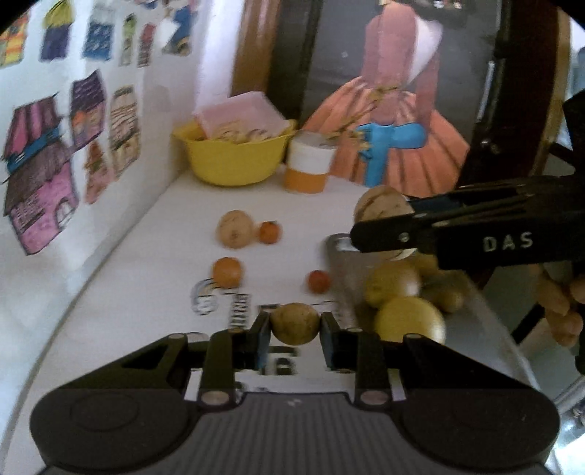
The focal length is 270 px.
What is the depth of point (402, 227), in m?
0.124
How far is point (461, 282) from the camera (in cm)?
31.9
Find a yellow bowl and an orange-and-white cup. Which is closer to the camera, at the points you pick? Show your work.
Yellow bowl: pixel (218, 162), depth ≈ 39.4 cm
Orange-and-white cup: pixel (309, 160), depth ≈ 43.8 cm
Comparison: 39.4 < 43.8
Closer: yellow bowl
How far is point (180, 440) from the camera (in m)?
0.041
